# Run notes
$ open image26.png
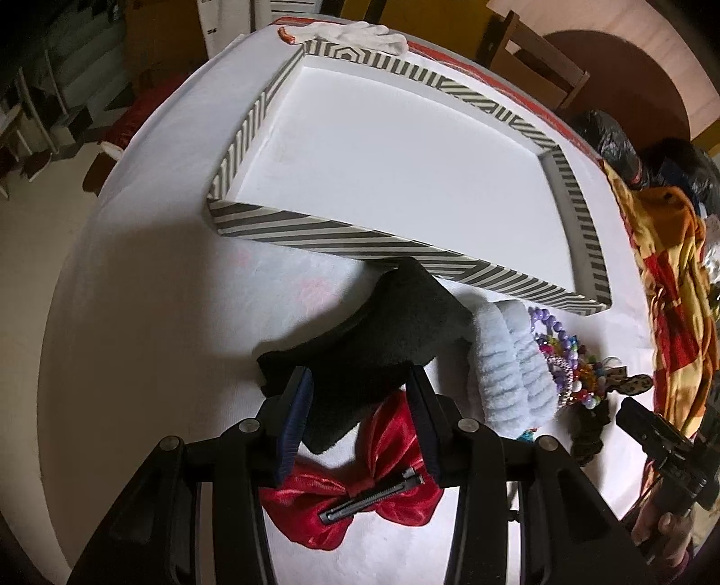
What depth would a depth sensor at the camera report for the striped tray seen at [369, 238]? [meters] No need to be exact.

0.13m

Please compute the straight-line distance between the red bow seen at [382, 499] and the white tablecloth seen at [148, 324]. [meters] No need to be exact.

0.16m

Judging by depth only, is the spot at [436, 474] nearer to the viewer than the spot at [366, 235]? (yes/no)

yes

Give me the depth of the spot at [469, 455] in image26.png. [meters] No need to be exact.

0.07m

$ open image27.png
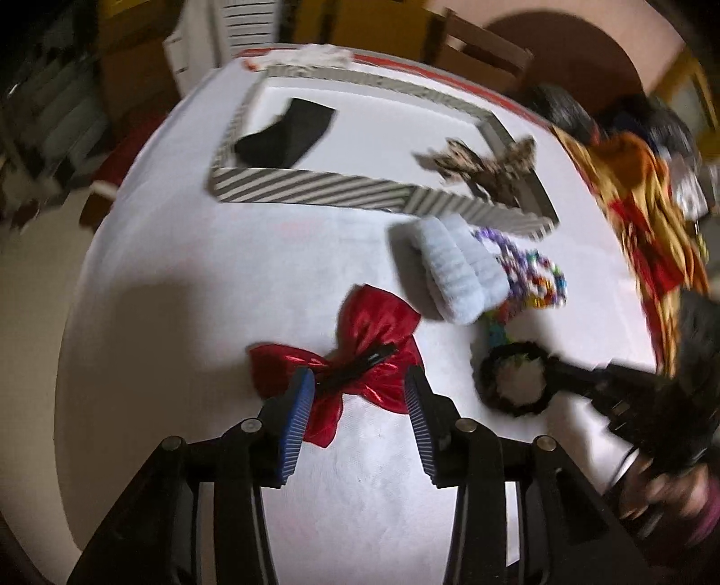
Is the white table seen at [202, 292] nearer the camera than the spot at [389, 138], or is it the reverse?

the white table seen at [202, 292]

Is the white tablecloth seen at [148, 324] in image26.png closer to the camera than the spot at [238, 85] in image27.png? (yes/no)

yes

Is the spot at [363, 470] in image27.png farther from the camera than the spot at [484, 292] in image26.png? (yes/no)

no

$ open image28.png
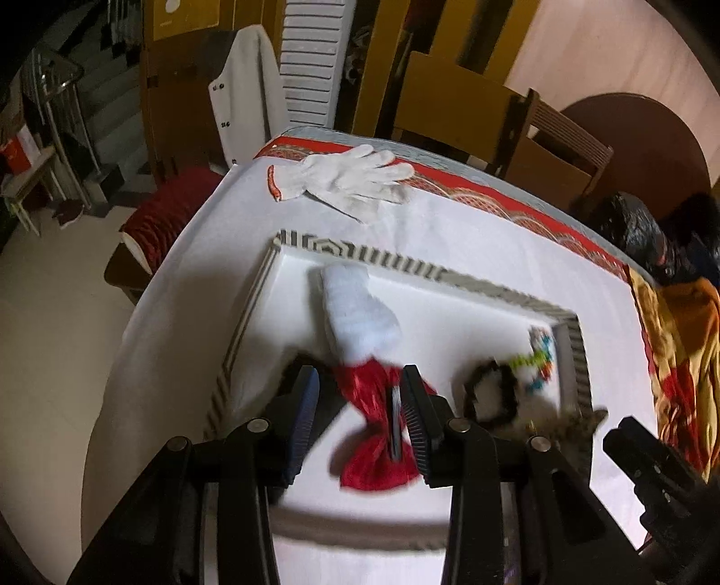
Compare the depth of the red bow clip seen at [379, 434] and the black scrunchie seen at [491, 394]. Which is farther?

the black scrunchie

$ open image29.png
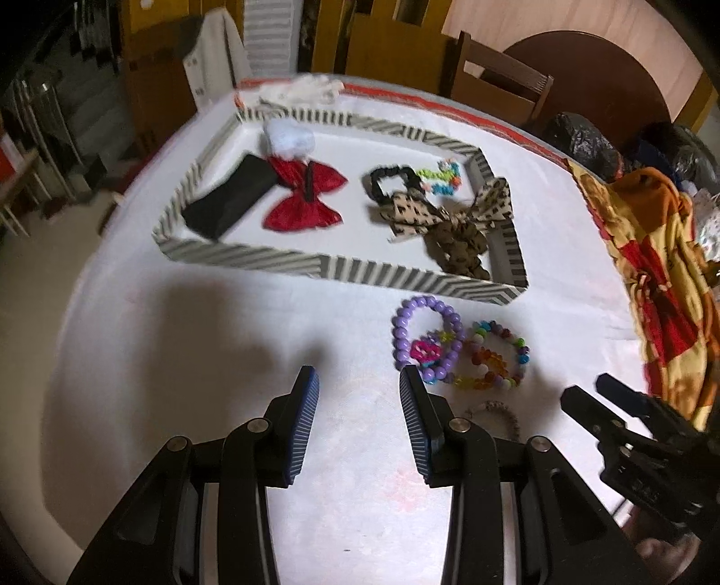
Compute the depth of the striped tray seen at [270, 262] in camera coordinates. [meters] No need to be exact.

0.21m

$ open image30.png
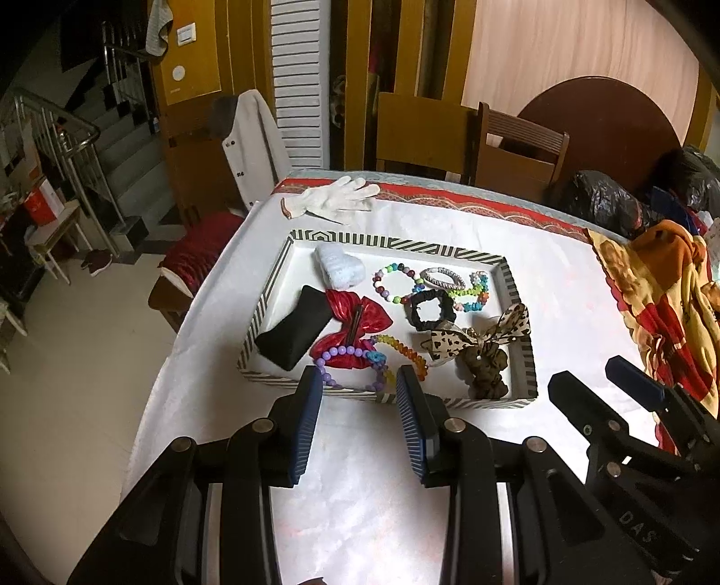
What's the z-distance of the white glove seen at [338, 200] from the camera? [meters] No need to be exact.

0.50m

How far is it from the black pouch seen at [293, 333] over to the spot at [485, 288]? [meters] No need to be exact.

0.27m

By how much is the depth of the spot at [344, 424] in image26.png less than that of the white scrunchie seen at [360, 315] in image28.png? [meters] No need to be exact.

0.07m

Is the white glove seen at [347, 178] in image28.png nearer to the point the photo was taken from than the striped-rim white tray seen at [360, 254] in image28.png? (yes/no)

no

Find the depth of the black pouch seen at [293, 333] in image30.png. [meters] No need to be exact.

0.30m

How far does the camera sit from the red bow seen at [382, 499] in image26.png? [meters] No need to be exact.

0.11m

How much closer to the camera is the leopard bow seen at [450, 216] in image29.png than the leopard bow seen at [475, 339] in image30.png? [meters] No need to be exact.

0.05m

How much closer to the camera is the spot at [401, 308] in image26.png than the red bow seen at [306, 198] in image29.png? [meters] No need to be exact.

0.11m

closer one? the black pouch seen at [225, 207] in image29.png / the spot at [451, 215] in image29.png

the black pouch seen at [225, 207] in image29.png

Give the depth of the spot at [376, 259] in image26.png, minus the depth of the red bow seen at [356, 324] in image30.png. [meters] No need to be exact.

-0.16m

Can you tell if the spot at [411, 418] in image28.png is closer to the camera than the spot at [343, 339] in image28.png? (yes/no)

yes

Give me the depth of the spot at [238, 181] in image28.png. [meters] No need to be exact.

0.30m

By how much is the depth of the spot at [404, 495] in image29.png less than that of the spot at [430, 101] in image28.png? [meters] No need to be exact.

0.48m

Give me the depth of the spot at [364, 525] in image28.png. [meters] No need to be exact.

0.15m

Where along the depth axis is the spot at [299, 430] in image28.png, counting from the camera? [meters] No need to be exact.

0.08m

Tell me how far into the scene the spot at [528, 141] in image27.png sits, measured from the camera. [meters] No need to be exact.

0.24m

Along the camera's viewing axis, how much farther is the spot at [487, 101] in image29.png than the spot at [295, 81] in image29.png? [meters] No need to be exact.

0.31m

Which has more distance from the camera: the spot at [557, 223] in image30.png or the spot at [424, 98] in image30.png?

the spot at [424, 98] in image30.png

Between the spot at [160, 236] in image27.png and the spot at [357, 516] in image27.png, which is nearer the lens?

the spot at [357, 516] in image27.png

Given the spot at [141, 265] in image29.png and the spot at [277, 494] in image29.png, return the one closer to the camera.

the spot at [277, 494] in image29.png

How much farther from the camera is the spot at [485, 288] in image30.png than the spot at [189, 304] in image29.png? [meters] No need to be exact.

0.18m

